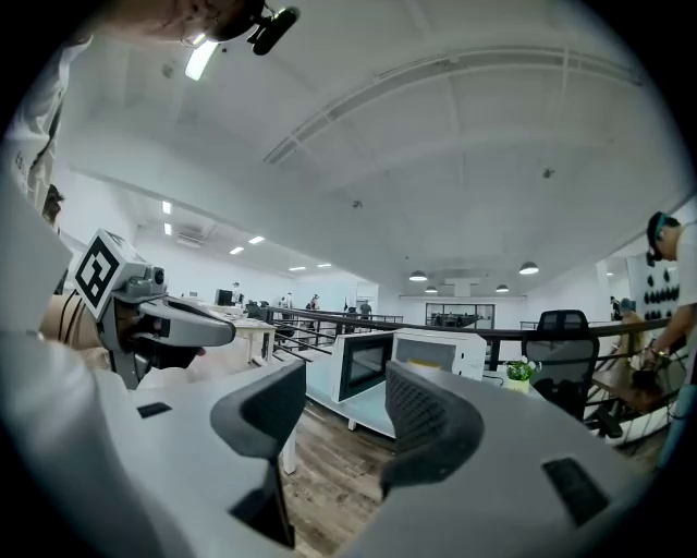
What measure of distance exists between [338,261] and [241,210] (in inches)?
86.75

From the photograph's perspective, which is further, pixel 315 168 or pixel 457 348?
pixel 315 168

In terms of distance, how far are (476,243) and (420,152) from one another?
359.5cm

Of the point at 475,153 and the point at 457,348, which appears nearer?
the point at 457,348

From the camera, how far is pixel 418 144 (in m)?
1.97

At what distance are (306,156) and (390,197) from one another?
1.90 metres

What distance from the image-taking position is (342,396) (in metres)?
0.53

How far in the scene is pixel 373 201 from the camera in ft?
11.42

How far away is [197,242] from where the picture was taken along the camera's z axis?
4841 millimetres

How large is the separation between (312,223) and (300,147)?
1389 mm

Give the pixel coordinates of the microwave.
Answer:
(402,365)

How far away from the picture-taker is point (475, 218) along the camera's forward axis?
3.28 meters

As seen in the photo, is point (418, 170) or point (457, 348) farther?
point (418, 170)

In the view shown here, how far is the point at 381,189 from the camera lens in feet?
10.13

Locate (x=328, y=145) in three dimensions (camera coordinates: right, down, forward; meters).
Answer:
(-0.292, -2.156, 2.190)

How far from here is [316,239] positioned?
320.3 cm

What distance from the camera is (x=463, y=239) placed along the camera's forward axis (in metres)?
4.17

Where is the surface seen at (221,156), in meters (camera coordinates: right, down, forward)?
(-1.819, -1.806, 1.705)
